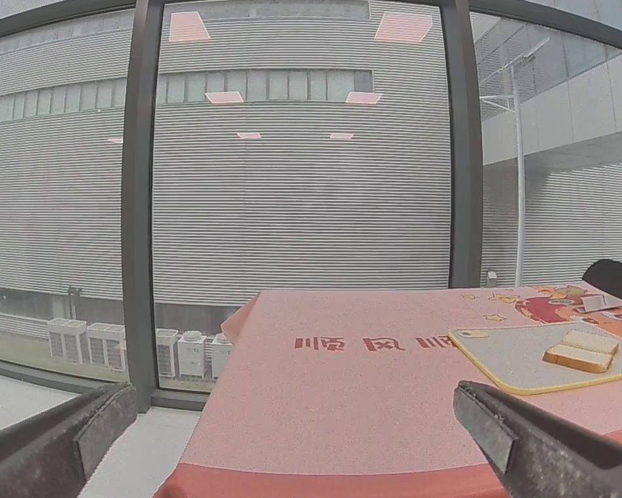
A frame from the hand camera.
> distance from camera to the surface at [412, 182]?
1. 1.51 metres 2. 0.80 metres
1. 1.51 metres
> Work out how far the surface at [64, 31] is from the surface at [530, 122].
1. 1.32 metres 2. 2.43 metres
2. 2.43 metres
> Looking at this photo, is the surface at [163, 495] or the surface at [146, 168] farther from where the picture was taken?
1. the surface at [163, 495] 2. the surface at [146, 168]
2. the surface at [146, 168]
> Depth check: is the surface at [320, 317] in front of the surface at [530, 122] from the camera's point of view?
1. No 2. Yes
2. Yes
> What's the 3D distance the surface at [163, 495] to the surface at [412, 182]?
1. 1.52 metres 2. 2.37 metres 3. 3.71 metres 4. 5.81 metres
1. 1.52 metres
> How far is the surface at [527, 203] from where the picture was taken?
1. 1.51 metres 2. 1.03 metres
1. 1.51 metres
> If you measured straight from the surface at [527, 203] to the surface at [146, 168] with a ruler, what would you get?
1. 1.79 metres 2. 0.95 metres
1. 1.79 metres
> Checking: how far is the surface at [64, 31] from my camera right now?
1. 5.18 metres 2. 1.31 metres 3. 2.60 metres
2. 1.31 metres
